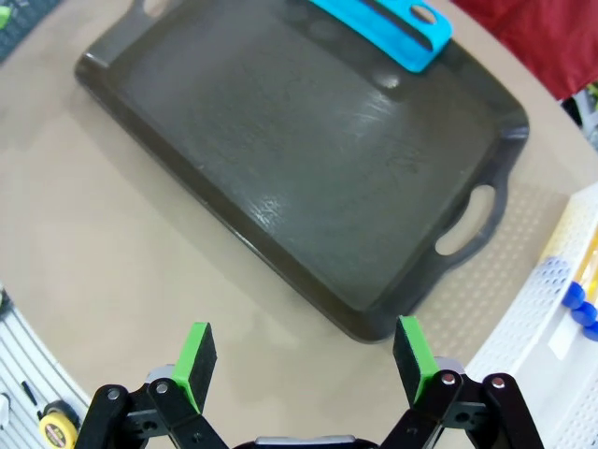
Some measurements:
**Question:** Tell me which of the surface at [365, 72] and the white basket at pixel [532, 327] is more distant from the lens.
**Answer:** surface at [365, 72]

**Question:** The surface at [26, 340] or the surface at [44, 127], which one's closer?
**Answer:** surface at [44, 127]

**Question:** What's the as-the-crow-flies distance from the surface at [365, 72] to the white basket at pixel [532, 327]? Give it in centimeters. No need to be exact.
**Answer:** 27

